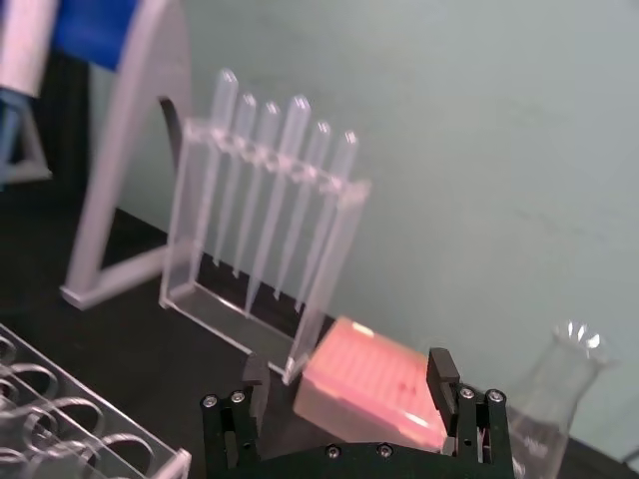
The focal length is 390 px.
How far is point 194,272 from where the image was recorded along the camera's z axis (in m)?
0.399

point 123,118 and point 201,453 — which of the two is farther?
point 123,118

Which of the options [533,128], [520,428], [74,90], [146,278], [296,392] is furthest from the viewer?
[74,90]

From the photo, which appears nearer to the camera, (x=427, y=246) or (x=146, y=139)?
(x=427, y=246)

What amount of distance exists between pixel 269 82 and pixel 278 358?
526 millimetres

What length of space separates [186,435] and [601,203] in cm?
61.0

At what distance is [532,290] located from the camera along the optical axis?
0.637 m

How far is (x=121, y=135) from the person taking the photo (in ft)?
1.059

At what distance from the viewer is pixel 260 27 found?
0.691 meters

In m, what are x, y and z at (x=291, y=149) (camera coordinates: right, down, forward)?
(-0.022, -0.073, 0.314)

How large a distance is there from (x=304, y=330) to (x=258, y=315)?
112mm

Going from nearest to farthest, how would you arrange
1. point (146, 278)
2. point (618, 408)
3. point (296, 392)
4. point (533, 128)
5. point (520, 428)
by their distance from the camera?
point (520, 428), point (296, 392), point (146, 278), point (533, 128), point (618, 408)

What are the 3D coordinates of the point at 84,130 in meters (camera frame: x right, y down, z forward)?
(-0.529, -0.249, 0.880)

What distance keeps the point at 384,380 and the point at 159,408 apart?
177 mm

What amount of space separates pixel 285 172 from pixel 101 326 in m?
0.222

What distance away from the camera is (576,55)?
526 mm

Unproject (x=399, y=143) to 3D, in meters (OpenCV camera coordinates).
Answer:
(0.135, -0.162, 0.653)

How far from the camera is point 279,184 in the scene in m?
0.323

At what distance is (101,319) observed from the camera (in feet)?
1.192

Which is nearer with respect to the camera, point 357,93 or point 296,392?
point 296,392

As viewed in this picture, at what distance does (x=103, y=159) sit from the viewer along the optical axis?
1.090ft

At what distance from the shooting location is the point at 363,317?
30.84 inches

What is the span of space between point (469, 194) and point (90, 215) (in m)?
0.532
